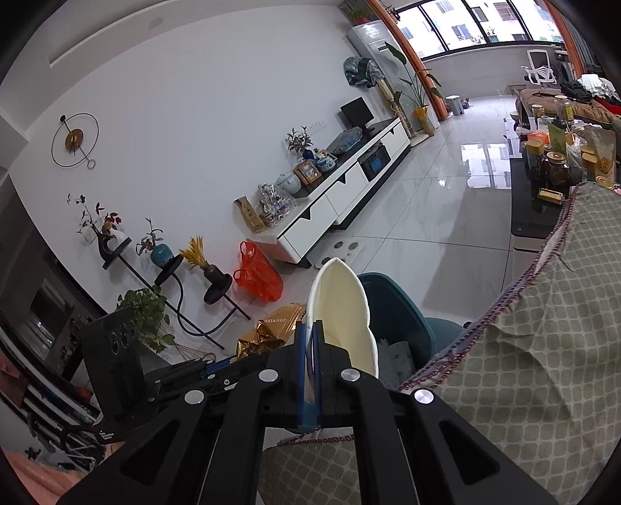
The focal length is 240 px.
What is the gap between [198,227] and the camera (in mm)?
1428

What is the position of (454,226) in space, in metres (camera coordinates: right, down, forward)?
(0.845, -0.236, 1.165)

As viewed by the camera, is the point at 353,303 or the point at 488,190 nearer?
the point at 353,303

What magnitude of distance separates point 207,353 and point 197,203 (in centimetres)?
102.4

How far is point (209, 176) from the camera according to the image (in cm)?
142.6

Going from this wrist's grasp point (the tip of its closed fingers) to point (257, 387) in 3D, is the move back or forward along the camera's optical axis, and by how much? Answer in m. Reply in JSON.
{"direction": "back", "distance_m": 0.058}

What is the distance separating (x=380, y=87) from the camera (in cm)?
211.5

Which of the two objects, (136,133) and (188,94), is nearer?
(136,133)

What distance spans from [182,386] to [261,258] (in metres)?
1.460

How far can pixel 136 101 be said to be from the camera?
998 millimetres

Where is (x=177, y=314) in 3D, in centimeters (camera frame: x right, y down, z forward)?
(-80.8, 29.3, 131.9)

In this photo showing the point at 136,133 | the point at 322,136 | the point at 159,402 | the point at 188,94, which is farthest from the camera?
the point at 322,136

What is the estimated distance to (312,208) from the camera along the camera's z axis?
1.578 metres

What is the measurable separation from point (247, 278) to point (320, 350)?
147.1cm

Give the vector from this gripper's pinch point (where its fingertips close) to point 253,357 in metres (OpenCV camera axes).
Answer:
(-0.050, 0.045, 0.072)

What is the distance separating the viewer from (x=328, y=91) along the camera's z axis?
1926 millimetres

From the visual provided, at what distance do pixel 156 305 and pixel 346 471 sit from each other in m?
1.360

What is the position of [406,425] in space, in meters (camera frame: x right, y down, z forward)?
(0.034, 0.053, 0.062)

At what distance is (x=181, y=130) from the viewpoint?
4.098ft

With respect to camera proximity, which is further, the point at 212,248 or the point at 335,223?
the point at 335,223

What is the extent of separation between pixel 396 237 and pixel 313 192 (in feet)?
2.076

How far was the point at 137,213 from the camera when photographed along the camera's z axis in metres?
1.164

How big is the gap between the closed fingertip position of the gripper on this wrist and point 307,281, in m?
1.422

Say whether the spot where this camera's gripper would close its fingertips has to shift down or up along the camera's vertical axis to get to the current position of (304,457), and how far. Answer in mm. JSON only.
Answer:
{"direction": "down", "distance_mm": 97}

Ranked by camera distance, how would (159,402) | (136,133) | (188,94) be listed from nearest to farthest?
(159,402)
(136,133)
(188,94)

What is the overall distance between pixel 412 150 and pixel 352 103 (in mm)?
831

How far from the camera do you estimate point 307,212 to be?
156.0 centimetres
